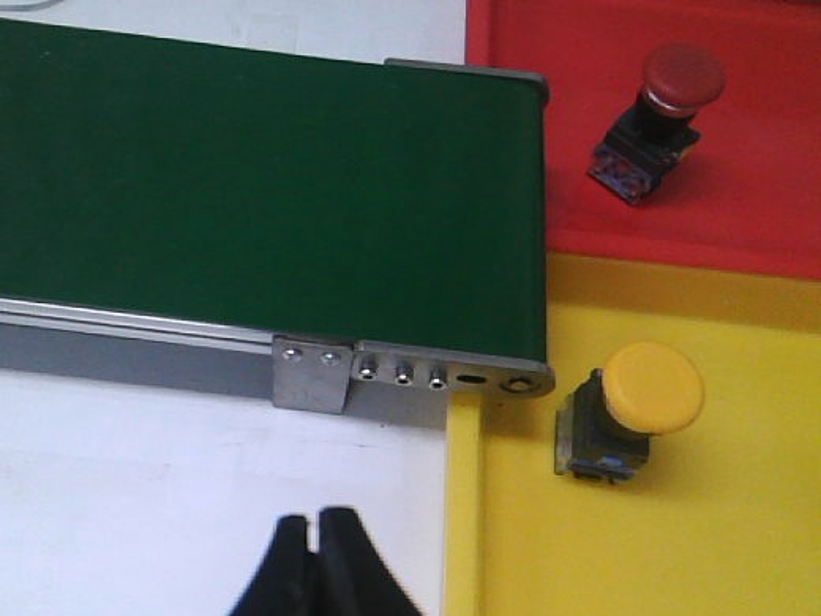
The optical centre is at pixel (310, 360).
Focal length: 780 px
**the fingertips are the origin. camera axes are x forward, y left, z up. where is the yellow button, in cm?**
[18.0, -12.8, 2.1]

